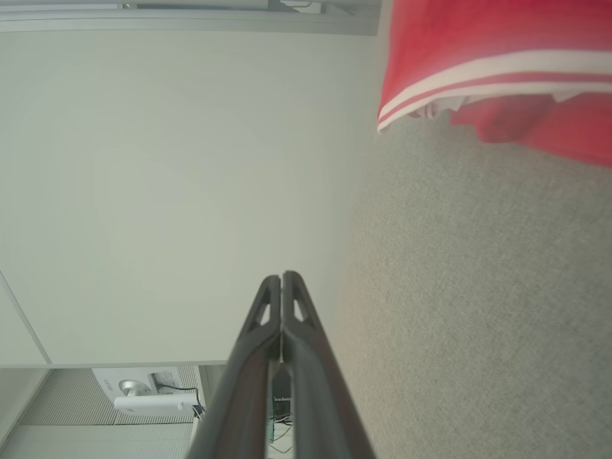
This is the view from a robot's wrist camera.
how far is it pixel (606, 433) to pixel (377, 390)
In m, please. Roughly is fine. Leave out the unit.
0.23
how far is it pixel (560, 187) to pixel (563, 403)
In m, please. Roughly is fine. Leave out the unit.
0.10
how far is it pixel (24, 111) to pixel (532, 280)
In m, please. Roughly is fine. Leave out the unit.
0.78
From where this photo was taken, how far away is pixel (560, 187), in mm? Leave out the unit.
144
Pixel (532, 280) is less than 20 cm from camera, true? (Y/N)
Y.
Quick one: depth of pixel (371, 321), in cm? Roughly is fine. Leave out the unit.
35
